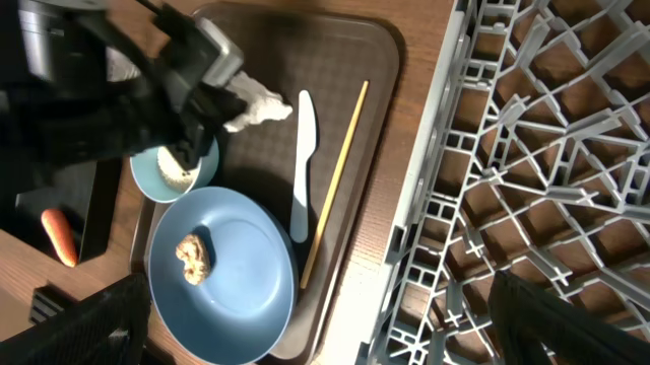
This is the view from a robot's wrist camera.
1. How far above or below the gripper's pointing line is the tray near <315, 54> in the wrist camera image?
4.7 centimetres up
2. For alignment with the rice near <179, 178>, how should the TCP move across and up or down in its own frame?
18.5 centimetres to the left / 10.1 centimetres down
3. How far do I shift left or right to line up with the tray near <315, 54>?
1.0 centimetres to the left
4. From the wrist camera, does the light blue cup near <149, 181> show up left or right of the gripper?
left
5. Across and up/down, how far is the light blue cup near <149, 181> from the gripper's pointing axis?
22.1 centimetres to the left / 10.4 centimetres down
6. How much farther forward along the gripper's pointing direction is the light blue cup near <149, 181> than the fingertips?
30.6 centimetres
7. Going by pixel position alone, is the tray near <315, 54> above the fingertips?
yes
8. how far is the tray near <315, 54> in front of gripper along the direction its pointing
32.7 centimetres
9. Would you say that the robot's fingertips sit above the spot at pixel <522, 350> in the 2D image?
yes
